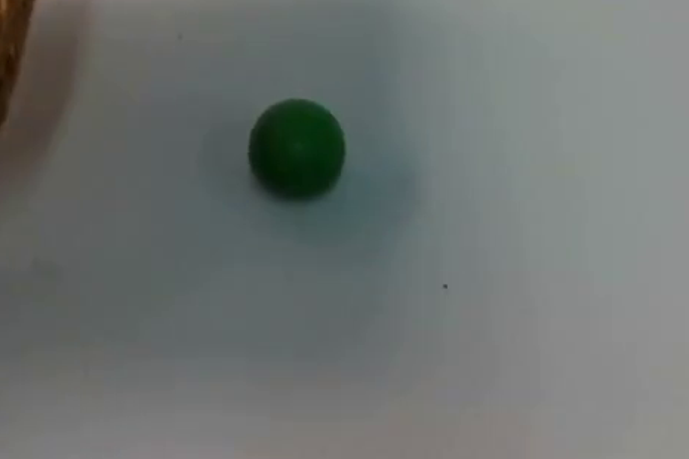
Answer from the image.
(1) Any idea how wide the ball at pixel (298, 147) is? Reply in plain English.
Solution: The real-world width of the ball at pixel (298, 147) is close to 43 millimeters.
